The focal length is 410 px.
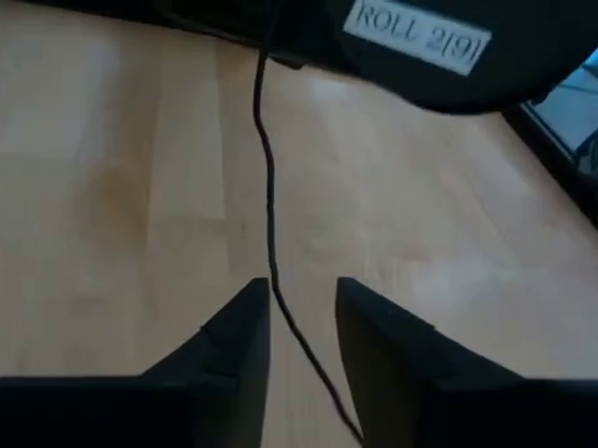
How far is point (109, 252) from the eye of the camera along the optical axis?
194 mm

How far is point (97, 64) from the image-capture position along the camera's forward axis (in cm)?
29.9

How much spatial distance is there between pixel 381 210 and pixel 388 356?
8.33 inches

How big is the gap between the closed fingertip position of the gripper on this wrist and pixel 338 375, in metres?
0.096

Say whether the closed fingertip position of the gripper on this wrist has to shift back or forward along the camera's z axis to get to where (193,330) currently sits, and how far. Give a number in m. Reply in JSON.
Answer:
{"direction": "forward", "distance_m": 0.072}

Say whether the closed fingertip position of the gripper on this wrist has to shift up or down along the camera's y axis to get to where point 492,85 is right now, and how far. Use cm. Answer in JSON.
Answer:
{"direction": "up", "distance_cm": 4.8}

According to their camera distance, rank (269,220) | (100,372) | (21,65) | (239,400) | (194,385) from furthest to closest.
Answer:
(21,65) → (269,220) → (100,372) → (239,400) → (194,385)

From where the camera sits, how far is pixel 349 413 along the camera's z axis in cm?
17.9

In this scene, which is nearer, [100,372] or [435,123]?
[100,372]

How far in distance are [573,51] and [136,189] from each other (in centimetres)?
20.6

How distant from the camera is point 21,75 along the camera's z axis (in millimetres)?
264

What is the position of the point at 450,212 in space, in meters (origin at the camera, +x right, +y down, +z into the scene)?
(0.109, -0.009, 0.303)

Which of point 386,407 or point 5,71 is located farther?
point 5,71

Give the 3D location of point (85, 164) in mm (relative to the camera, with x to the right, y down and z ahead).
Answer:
(-125, -35, 227)

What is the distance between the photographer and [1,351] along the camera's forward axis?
15.0 centimetres

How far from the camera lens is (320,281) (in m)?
0.223

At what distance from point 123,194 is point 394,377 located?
0.636 feet

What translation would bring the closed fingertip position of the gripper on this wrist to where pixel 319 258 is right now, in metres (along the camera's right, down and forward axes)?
(0.010, 0.001, 0.125)

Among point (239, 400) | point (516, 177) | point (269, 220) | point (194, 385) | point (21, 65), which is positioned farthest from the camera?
point (516, 177)

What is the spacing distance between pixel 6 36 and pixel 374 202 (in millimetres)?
303

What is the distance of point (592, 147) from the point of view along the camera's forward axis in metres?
0.380

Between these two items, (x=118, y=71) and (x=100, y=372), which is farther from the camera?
(x=118, y=71)

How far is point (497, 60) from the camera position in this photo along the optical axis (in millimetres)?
86

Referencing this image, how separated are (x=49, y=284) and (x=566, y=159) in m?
0.412

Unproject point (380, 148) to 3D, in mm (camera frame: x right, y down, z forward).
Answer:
(65, -61, 334)

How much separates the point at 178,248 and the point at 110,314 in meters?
0.049

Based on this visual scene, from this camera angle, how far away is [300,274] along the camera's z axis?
0.222 meters
